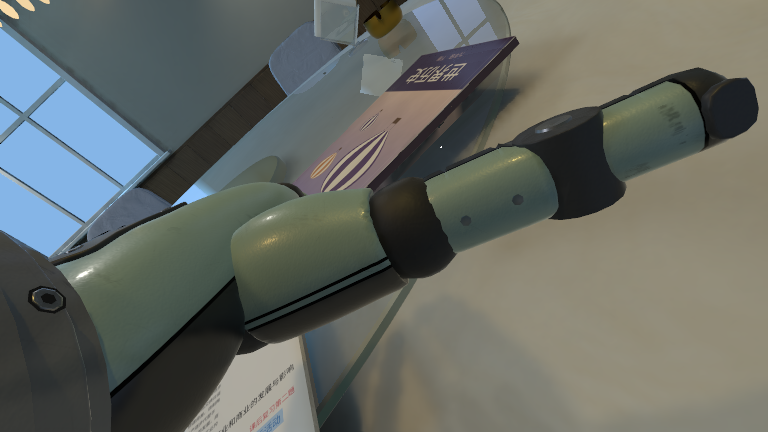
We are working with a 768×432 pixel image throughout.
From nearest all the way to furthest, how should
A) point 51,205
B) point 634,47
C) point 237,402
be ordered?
point 237,402 → point 634,47 → point 51,205

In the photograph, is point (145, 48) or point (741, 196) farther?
point (145, 48)

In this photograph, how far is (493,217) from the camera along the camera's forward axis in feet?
0.238

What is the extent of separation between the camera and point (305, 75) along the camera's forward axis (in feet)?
6.888

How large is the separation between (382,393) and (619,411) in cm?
13.2

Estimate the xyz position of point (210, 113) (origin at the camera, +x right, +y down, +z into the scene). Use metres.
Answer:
(-1.731, -1.022, 3.737)

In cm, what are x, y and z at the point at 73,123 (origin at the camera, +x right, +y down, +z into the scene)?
(-283.9, -84.6, 342.6)

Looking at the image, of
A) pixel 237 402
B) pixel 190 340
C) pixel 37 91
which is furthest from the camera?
pixel 37 91

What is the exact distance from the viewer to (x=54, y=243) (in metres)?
3.732

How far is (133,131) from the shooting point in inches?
138.60

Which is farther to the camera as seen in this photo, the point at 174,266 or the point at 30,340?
the point at 174,266

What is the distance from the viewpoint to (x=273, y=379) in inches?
9.45

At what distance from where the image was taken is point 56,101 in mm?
3331

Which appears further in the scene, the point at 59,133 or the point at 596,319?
the point at 59,133

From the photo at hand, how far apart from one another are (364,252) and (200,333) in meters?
0.032

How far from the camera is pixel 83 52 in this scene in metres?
3.274

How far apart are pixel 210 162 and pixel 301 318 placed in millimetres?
4247

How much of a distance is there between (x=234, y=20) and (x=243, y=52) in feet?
0.913

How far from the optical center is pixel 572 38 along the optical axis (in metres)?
0.387

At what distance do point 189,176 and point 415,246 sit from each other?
4.328 metres

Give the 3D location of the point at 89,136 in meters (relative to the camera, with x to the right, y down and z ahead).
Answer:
(-2.749, -0.742, 3.498)

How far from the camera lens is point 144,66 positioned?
135.40 inches
